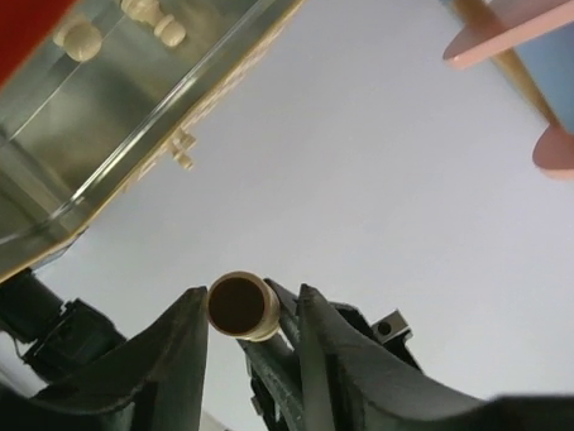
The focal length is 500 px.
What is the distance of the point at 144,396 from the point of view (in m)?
0.069

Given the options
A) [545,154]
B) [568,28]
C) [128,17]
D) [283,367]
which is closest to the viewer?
[283,367]

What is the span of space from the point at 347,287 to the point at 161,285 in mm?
333

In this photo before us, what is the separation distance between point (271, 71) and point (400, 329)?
0.690m

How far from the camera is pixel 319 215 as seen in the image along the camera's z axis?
88.4 centimetres

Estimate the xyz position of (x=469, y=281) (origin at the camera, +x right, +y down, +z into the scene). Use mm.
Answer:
(340, 124, 947)

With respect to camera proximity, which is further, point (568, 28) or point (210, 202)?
point (210, 202)

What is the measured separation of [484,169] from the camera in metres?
0.934

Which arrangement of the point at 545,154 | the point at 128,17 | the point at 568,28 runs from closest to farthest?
1. the point at 128,17
2. the point at 568,28
3. the point at 545,154

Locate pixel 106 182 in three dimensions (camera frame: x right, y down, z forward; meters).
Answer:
(-0.084, -0.015, 0.226)

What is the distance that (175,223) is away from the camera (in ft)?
2.762

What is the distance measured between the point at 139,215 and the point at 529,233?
71.9cm

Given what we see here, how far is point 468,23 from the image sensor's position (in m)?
0.596

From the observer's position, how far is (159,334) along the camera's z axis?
100mm

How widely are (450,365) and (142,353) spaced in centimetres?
96.4

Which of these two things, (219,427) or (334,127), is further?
(334,127)

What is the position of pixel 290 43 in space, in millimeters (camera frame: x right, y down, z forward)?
(4, -291, 850)

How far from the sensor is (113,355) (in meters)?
0.089

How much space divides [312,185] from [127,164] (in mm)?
662

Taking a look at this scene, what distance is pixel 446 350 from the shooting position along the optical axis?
0.950 meters

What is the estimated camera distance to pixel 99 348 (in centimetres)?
51.1

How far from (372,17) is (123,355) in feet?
2.905
